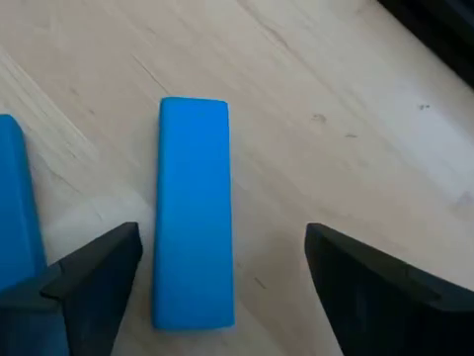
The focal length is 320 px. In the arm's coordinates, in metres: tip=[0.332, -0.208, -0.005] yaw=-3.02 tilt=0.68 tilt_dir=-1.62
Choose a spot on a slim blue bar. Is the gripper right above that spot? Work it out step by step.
Slim blue bar: pixel (192, 210)
Where the gripper would land: (223, 235)
Gap right in the image: about -0.012 m
Gap up in the image: about 0.006 m
Image right, in the arm's axes = (cos(yaw), sin(yaw)) = (cos(-3.02), sin(-3.02)) = (-0.993, -0.121)
Image up, in the arm's axes = (-sin(yaw), cos(yaw)) = (0.121, -0.993)
Move = gap right * image right + gap up * image up = -0.012 * (-0.993, -0.121) + 0.006 * (0.121, -0.993) = (0.013, -0.005) m
Goal = tip + move = (0.332, -0.208) + (0.013, -0.005) = (0.345, -0.213) m
Distance to move = sqrt(0.013^2 + (-0.005)^2) = 0.014 m
Lined up (within 0.02 m)? 0.014 < 0.02, so yes
